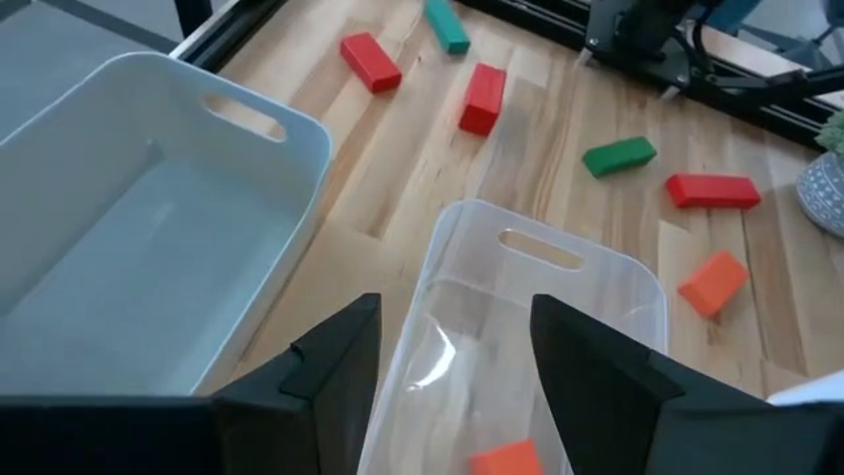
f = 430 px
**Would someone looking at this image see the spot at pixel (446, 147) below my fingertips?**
no

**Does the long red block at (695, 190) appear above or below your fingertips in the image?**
above

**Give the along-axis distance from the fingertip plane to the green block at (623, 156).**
roughly 305 millimetres

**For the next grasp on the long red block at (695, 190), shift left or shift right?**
right

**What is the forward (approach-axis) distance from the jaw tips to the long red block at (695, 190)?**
roughly 293 millimetres

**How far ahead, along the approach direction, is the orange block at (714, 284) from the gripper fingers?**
roughly 216 millimetres

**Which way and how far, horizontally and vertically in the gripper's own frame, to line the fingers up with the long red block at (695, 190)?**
right 242 millimetres, down 35 millimetres

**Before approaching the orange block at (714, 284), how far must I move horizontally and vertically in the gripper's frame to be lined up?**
right 224 millimetres, down 95 millimetres

